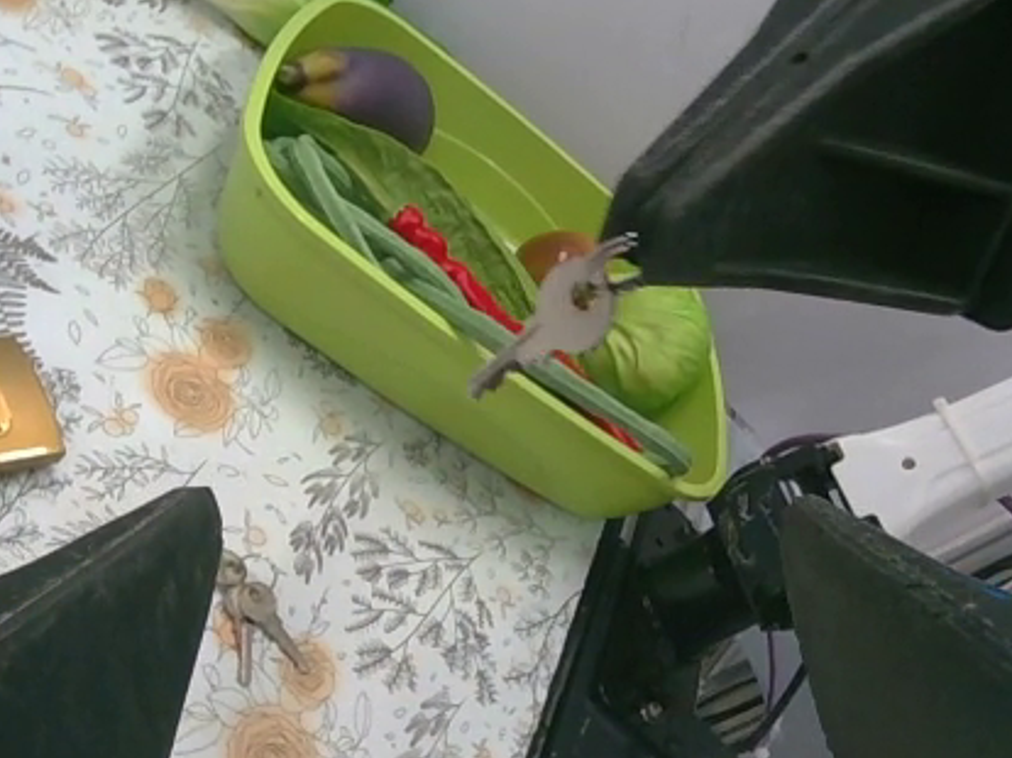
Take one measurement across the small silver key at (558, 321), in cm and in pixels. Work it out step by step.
Physical size ≈ 1.1 cm
Opposite edges: (539, 307), (592, 345)
Size in pixels = √((592 − 539)² + (345 − 307)²) = 65 px
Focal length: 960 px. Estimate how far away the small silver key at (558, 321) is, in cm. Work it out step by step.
Distance = focal length × physical size / size in pixels = 960 × 1.1 / 65 = 16.2 cm
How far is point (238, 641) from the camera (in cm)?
39.0
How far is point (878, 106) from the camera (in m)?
0.154
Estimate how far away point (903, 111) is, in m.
0.159
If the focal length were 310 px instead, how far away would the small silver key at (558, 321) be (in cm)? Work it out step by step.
Distance = focal length × physical size / size in pixels = 310 × 1.1 / 65 = 5.2 cm
